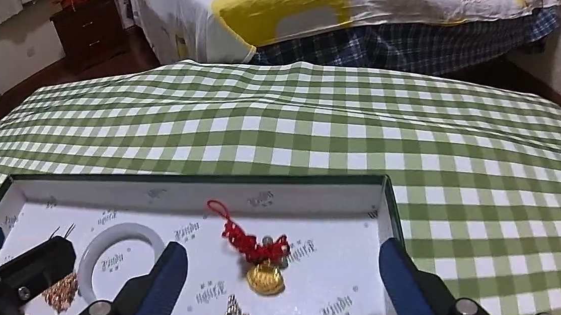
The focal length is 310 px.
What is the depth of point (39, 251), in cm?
9.7
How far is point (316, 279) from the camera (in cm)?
16.8
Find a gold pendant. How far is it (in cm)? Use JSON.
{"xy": [264, 277], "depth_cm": 16.5}
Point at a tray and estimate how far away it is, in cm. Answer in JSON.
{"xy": [334, 220], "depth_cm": 19.4}
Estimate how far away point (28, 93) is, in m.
1.698
